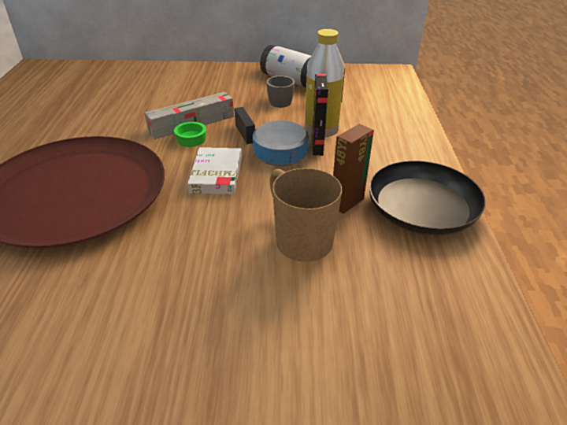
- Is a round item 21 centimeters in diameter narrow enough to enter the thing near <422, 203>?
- No
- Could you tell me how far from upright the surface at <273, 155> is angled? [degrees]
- 0 degrees
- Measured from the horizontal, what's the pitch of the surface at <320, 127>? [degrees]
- 90 degrees
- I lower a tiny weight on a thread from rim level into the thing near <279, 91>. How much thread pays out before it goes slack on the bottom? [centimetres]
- 4 centimeters
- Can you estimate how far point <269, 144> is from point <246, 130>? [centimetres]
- 7 centimeters
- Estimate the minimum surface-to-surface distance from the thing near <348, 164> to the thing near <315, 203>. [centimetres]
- 4 centimeters
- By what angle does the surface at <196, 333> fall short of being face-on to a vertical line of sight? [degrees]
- 0 degrees
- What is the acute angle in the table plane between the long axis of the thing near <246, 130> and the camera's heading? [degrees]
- 21 degrees
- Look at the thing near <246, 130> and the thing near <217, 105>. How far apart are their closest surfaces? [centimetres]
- 3 centimeters
